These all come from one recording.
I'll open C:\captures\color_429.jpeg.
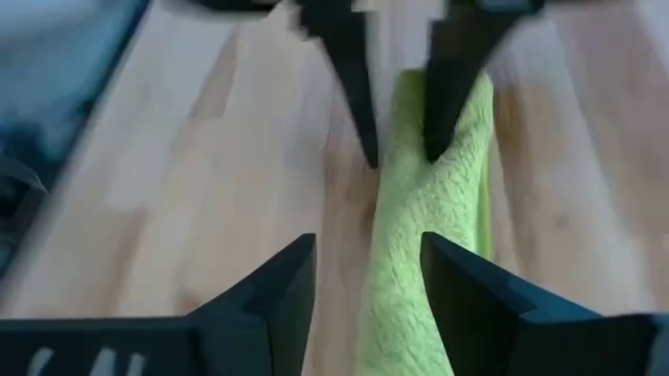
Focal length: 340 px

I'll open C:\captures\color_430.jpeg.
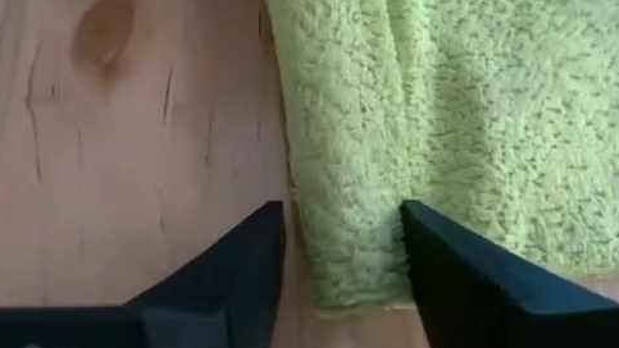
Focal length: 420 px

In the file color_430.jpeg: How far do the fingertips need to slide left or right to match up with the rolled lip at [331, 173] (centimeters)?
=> Left by 0.4 cm
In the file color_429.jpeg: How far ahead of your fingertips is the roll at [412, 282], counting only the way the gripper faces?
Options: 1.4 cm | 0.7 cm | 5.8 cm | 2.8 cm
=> 2.8 cm
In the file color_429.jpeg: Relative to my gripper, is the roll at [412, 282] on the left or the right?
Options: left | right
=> right
